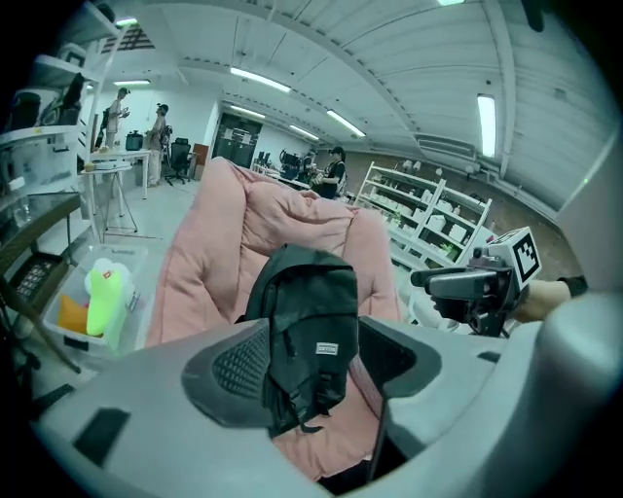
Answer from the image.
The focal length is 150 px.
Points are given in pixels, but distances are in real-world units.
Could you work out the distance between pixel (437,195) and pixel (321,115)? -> 3.86 m
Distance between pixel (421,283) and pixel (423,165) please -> 4.03 m
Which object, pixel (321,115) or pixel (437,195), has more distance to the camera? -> pixel (321,115)
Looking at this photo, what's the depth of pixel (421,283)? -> 0.20 m
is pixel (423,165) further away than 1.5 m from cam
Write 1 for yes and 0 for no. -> 1
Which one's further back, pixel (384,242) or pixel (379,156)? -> pixel (379,156)
